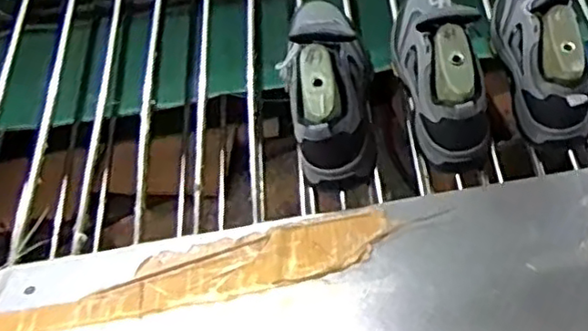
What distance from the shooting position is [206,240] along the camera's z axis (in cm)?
76.5

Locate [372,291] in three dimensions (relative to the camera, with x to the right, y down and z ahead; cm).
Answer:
(8.4, 13.1, 69.3)

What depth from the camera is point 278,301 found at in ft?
2.33

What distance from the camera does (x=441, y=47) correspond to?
0.73 metres

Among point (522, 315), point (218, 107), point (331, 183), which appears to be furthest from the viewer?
point (218, 107)

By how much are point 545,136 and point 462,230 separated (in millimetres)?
172

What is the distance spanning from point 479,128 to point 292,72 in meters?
0.23

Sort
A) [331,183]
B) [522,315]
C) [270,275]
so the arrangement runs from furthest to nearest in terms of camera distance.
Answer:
[331,183], [270,275], [522,315]

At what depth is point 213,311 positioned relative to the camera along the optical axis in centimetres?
72.0

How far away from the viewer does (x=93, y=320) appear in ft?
2.42

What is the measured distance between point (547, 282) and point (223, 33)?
1.01 meters

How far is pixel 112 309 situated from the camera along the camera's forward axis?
741 millimetres

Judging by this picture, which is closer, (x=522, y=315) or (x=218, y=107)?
(x=522, y=315)

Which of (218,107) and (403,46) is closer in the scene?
(403,46)

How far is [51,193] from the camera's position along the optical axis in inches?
50.61

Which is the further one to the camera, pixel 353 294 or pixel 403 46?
pixel 403 46

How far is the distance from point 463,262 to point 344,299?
131 millimetres

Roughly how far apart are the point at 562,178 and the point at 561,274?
11.9cm

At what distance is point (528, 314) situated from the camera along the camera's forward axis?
2.140 feet

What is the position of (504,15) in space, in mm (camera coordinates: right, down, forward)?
(285, -203, 844)

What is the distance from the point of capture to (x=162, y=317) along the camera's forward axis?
28.51 inches

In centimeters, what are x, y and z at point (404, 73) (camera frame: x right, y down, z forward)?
(14.3, -11.9, 83.0)

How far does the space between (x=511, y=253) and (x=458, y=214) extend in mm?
74
